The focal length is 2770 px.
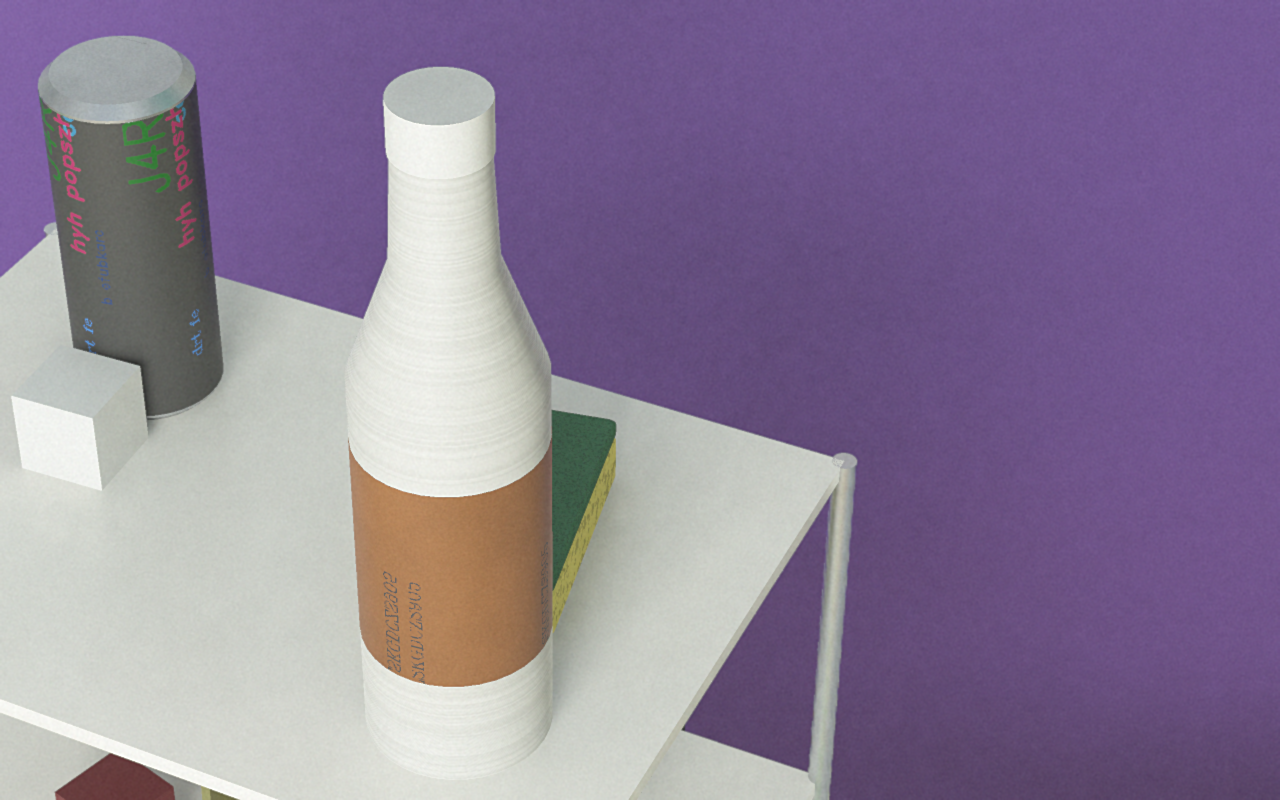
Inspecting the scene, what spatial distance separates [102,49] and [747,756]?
1.238 feet

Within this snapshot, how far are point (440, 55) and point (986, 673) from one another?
57.0 cm

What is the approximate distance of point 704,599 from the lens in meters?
0.933

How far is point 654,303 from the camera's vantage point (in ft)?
5.068

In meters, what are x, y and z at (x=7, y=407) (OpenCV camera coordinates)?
(-0.231, 0.003, 1.009)

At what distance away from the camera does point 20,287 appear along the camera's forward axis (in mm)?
1068

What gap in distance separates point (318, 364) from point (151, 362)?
0.072 metres

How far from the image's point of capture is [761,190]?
1.505m

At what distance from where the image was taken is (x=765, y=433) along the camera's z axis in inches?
63.38

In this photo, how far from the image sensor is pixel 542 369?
0.796 metres

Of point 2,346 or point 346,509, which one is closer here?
point 346,509

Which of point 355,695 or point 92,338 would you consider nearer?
point 355,695

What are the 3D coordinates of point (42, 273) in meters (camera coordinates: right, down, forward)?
(-0.232, -0.049, 1.076)

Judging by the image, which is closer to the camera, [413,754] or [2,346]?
[413,754]

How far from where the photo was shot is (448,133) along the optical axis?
73.7 centimetres

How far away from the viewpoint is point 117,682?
0.897m

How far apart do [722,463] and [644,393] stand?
59.4 cm
